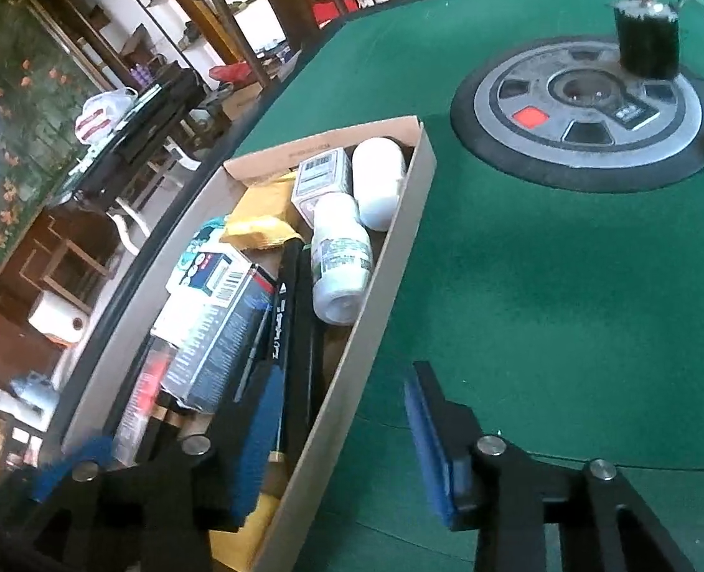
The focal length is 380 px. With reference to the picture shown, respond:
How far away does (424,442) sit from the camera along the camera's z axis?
0.286ft

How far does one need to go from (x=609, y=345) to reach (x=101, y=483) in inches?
6.98

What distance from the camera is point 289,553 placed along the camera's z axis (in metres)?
0.132

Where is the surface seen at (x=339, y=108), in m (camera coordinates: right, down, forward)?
(-0.012, -0.181, 0.364)

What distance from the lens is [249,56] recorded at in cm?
81.2

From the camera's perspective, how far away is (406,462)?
15.0cm

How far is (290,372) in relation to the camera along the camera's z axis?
185 millimetres

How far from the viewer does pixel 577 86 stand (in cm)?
22.2

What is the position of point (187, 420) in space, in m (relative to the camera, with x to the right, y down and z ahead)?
(-0.102, 0.084, 0.213)

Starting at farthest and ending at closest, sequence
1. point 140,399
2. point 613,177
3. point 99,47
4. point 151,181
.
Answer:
point 99,47 > point 151,181 > point 140,399 > point 613,177

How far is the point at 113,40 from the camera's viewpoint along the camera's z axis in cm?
232.0

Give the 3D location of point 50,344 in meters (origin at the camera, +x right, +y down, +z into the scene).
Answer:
(-2.064, 0.416, 2.021)

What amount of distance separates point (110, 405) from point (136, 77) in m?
3.319

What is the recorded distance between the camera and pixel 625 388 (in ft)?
0.396

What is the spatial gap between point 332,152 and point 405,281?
0.105 m

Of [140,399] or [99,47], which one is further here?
[99,47]

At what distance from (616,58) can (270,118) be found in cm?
39.2

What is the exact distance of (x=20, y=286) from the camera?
1882mm

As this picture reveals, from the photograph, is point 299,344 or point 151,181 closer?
point 299,344

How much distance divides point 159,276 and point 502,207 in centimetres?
25.8

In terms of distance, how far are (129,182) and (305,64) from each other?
1233 mm

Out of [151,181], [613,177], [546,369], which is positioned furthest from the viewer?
[151,181]

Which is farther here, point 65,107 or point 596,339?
point 65,107
